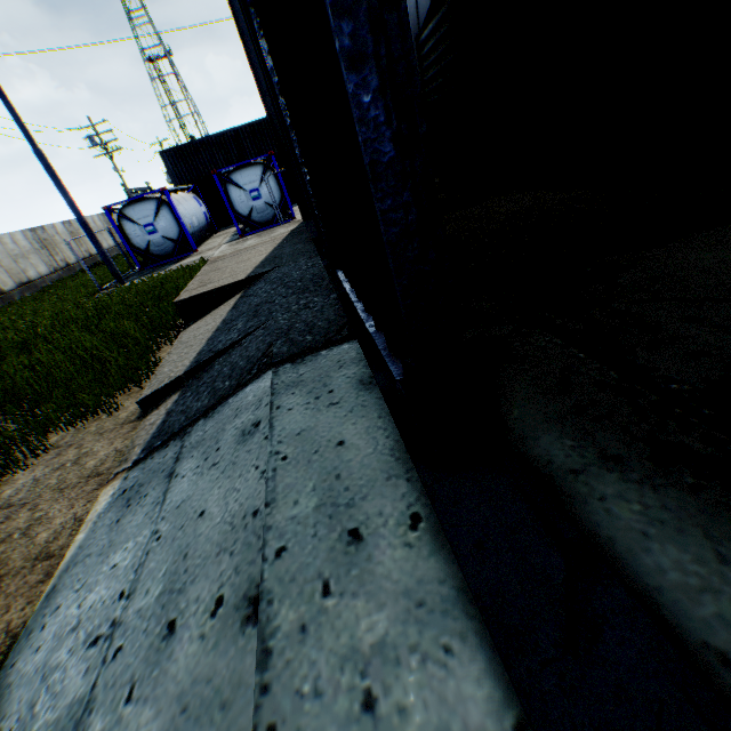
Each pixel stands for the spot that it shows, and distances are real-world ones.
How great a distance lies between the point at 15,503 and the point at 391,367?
4530 millimetres

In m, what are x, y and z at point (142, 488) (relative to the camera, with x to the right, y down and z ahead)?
(-1.99, 1.09, 3.25)

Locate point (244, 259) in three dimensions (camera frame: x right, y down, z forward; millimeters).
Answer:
(-3044, -2669, 9234)

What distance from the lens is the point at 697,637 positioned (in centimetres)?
113

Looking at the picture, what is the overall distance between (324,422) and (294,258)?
231 inches

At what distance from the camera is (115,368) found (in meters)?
6.11

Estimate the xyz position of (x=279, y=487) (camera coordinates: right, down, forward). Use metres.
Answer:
(-0.51, 0.72, 2.17)

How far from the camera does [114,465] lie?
4133 mm

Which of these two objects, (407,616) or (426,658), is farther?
(407,616)

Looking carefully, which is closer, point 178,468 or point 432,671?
point 432,671

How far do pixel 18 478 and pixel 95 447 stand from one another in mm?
926

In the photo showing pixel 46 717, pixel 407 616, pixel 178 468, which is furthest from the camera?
pixel 178 468

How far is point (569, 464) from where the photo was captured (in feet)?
5.77

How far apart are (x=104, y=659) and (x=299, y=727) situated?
139cm

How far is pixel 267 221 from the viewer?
18.2 metres

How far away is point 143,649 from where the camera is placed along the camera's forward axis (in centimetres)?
180

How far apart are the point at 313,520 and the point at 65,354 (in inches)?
305

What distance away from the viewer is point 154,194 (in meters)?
17.5

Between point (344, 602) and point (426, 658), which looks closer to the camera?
point (426, 658)

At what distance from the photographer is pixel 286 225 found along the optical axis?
1292cm

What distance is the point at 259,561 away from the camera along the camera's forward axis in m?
1.78

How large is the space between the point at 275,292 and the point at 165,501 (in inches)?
146

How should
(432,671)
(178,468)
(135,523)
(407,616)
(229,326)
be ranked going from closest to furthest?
(432,671)
(407,616)
(135,523)
(178,468)
(229,326)
